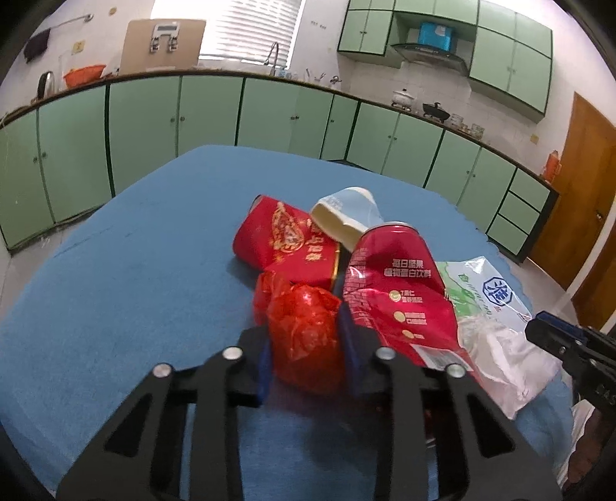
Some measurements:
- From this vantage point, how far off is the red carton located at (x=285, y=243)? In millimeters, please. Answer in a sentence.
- Relative to the camera, the red carton located at (x=285, y=243) sits at a depth of 182 millimeters.
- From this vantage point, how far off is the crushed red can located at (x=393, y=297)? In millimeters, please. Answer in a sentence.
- Relative to the camera, the crushed red can located at (x=393, y=297) sits at a depth of 143 millimeters.
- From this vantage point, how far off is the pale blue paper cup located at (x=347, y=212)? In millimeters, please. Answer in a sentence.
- Relative to the camera, the pale blue paper cup located at (x=347, y=212) sits at a depth of 205 millimeters.
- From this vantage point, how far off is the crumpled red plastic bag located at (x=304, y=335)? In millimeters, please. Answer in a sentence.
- Relative to the camera, the crumpled red plastic bag located at (x=304, y=335) sits at a depth of 99 millimeters.
